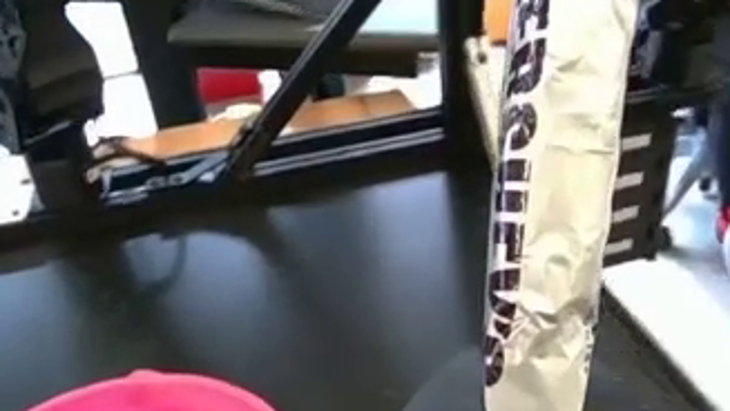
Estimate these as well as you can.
Between the surface at (146, 68) and the surface at (565, 342), the one lying at greater depth is the surface at (146, 68).
How much farther the surface at (635, 318) is than the surface at (436, 409) from the camera: 0.394 m.
The depth at the surface at (77, 135) is 0.616 m.
In this image, the depth of the surface at (311, 338) is roughly 0.492 m.
The distance from the camera to the surface at (335, 378) is 0.458 m.
